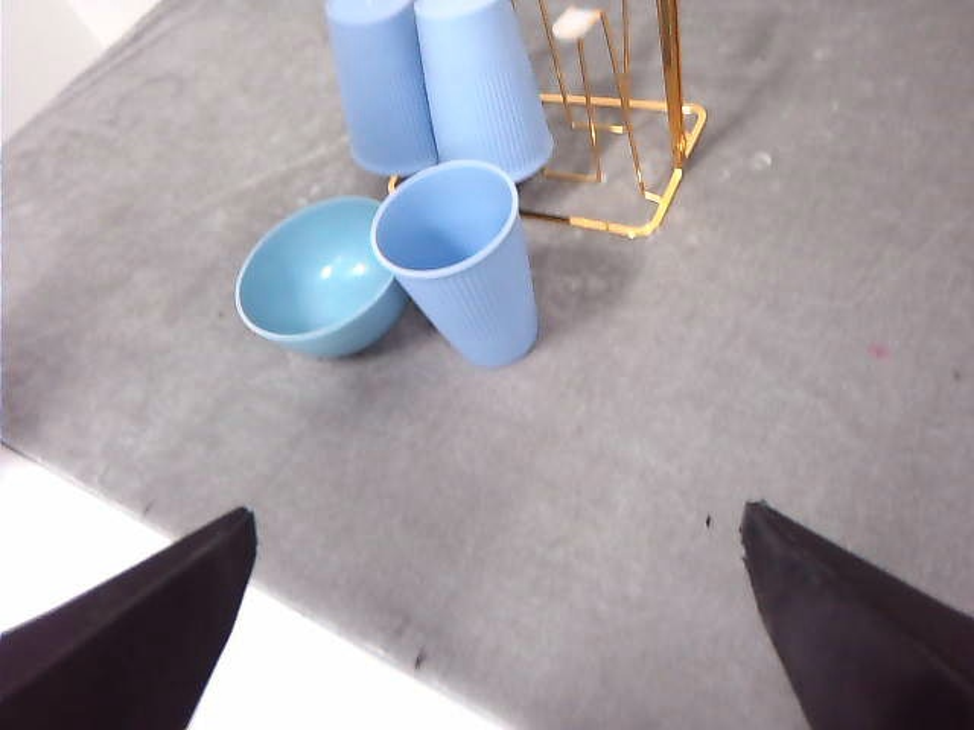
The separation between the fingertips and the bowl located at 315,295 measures 402 mm.
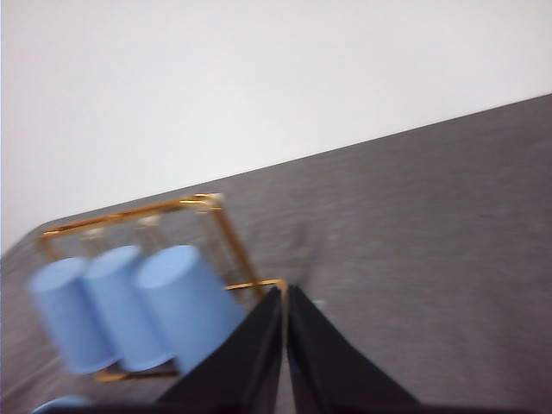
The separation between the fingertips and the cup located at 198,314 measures 226 mm.
